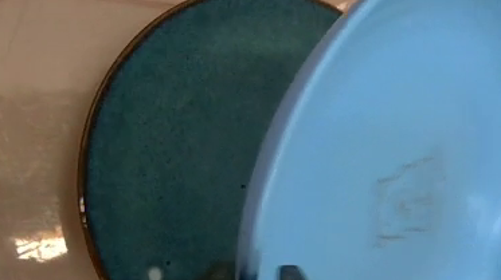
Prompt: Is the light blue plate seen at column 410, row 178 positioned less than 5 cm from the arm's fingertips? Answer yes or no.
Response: No

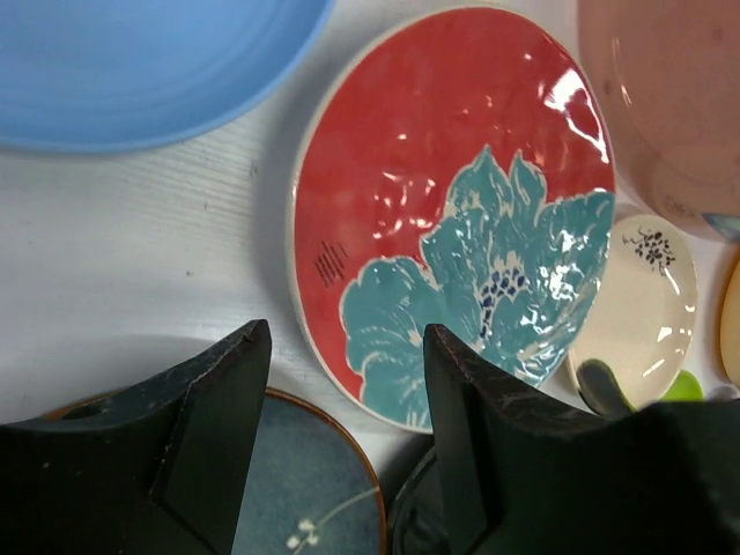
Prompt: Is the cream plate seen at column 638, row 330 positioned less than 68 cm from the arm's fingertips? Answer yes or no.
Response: Yes

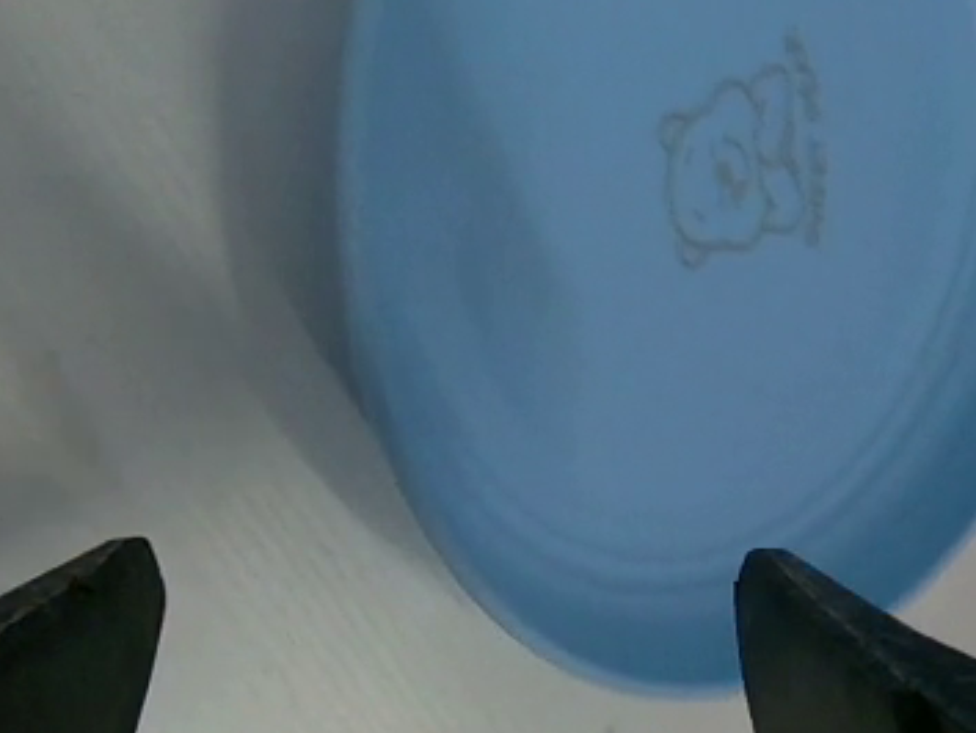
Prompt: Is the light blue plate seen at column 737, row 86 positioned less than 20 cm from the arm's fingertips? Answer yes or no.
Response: Yes

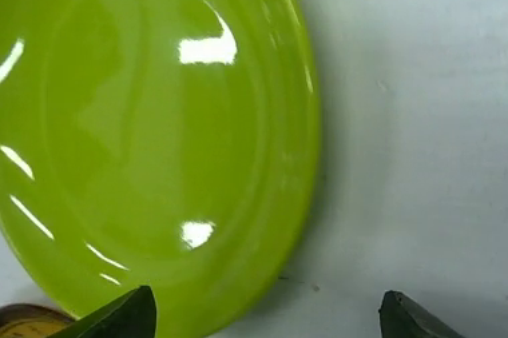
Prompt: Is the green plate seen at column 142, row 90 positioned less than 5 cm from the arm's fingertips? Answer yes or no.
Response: No

